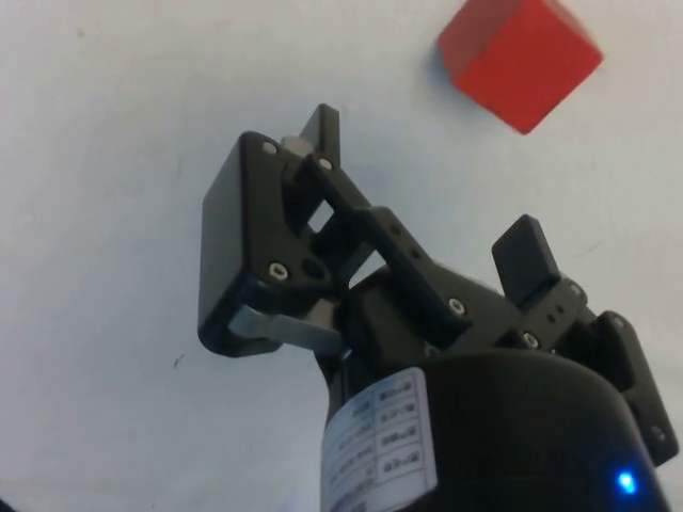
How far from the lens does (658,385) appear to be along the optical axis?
0.533 metres

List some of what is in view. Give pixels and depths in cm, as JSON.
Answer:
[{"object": "cube", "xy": [520, 59], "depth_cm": 28.5}]

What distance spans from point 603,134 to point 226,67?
214mm

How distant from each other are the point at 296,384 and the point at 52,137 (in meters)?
0.255

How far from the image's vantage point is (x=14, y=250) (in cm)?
40.9

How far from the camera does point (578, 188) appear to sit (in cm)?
39.8

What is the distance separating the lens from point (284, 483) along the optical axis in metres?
0.607

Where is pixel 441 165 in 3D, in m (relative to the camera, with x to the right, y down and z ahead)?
(0.057, -0.060, 0.382)

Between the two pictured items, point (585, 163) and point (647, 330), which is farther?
point (647, 330)

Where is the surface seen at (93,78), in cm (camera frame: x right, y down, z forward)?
(-12.8, -9.7, 33.6)

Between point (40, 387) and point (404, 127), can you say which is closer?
point (404, 127)

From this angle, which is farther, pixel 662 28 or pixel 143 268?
pixel 143 268

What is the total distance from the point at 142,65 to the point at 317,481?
417mm

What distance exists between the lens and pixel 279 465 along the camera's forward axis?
1.922 ft

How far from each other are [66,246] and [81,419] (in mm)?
185

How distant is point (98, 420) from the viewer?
530 millimetres

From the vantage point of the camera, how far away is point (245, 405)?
526mm

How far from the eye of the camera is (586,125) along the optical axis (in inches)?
14.52
